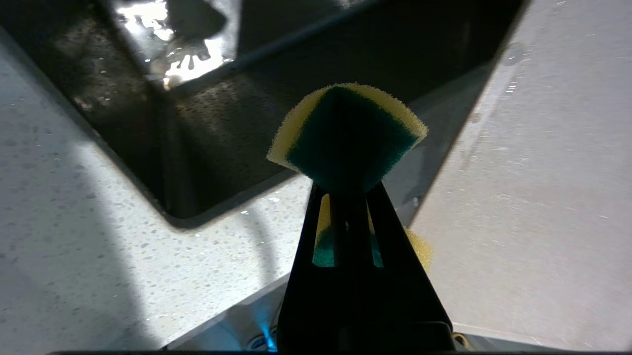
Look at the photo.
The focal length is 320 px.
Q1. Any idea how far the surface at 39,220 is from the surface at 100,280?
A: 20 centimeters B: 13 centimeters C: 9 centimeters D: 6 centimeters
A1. D

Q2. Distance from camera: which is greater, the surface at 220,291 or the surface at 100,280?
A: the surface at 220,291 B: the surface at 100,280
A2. A

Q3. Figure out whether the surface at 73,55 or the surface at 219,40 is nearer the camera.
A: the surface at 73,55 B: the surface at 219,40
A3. A

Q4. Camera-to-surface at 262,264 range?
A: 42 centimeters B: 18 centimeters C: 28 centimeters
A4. C

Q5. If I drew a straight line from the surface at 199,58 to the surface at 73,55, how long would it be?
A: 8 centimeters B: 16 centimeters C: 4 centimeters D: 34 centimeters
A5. B

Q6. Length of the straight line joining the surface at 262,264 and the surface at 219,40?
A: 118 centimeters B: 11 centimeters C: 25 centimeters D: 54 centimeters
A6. C

